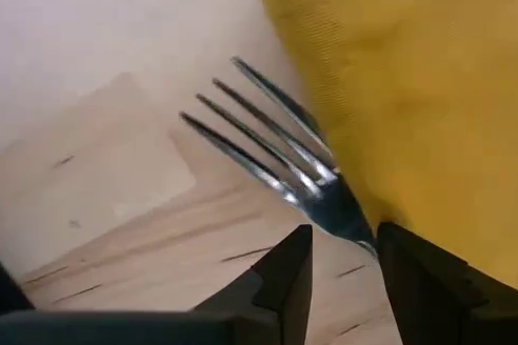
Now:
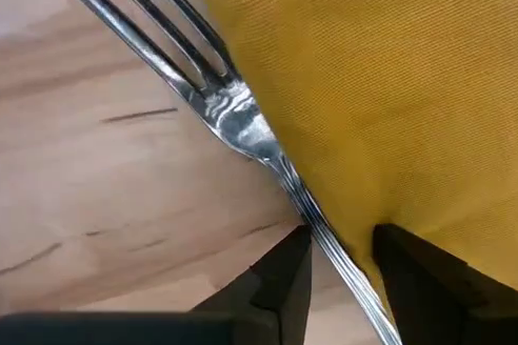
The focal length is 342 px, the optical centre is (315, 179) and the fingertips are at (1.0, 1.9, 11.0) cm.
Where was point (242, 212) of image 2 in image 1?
[344, 314]
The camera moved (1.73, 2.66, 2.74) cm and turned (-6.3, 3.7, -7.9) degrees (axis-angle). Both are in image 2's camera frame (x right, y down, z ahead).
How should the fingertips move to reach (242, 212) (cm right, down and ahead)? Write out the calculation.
Match in image 1: (344, 314)
Lens distortion: small
Without the rotation = (344, 314) rotated by (6.3, -3.7, 7.9) degrees = (306, 273)
Parallax in x = 306 - 242 = 64 px
Pixels from centre = 306 - 315 = -9 px
Depth = (focal length * move right - pixels from centre * move ahead) / parallax = (342 * 1.73 - (-9) * 2.74) / 64 = (591.66 - (-24.66)) / 64 = 616.32 / 64 = 9.6 cm
Right of the camera = (x - centre x) * depth / focal length = (242 - 315) * 9.6 / 342 = -2.0 cm
Down from the camera = (y - centre y) * depth / focal length = (212 - 179) * 9.6 / 342 = 0.9 cm
Offset = (right, down, depth) - fingertips = (-2.0, 0.9, 9.6) - (1.0, 1.9, 11.0) = (-3.0, -1.0, -1.4) cm
Is that point where the fingertips would close? maybe
